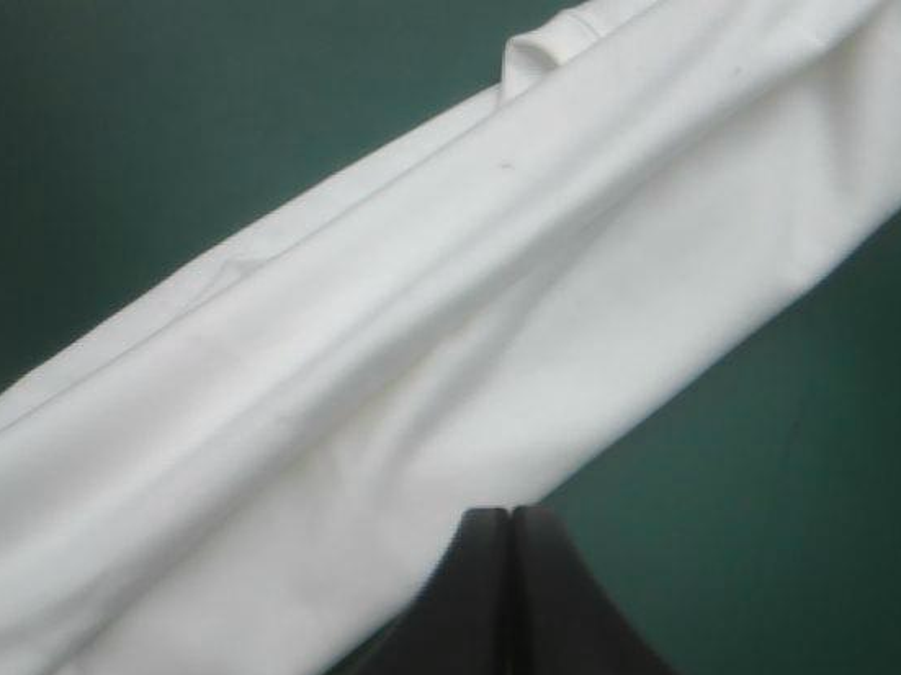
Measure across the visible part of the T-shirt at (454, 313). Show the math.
True size ≈ 13.3 cm
Edges: (343, 172), (575, 468)
Size in pixels = √((575 − 343)² + (468 − 172)²) = 376 px
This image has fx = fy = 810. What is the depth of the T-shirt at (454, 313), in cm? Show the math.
Distance = focal length × true size ÷ size in pixels = 810 × 13.3 ÷ 376 = 28.7 cm
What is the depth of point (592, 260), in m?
0.285
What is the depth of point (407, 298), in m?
0.257
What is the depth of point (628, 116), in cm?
27.6
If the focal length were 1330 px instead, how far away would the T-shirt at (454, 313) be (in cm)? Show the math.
Distance = focal length × true size ÷ size in pixels = 1330 × 13.3 ÷ 376 = 47.0 cm
